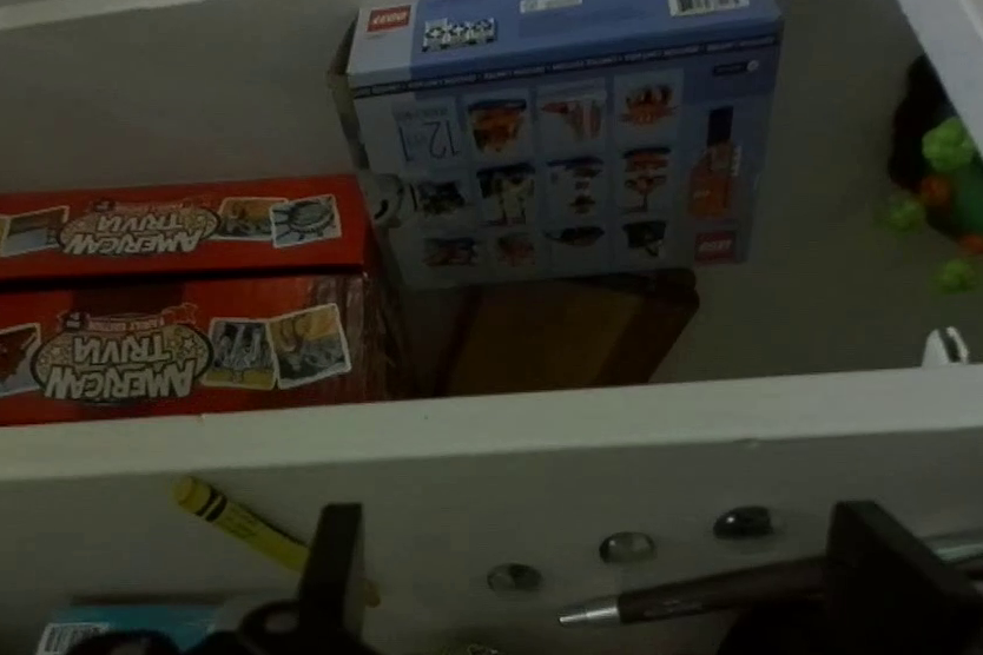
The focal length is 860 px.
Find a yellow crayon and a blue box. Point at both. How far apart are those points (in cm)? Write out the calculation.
Yellow crayon: pixel (203, 500), depth ≈ 25.2 cm
Blue box: pixel (565, 105), depth ≈ 39.8 cm
Difference in the image plane ≈ 21.0 cm
Depth difference = 39.8 - 25.2 = 14.6 cm
Total distance = √(difference in the image plane² + depth difference²) = √(21.0² + 14.6²) = 25.6 cm
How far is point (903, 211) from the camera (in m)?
0.459
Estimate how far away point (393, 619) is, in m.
0.321
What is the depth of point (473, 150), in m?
0.419
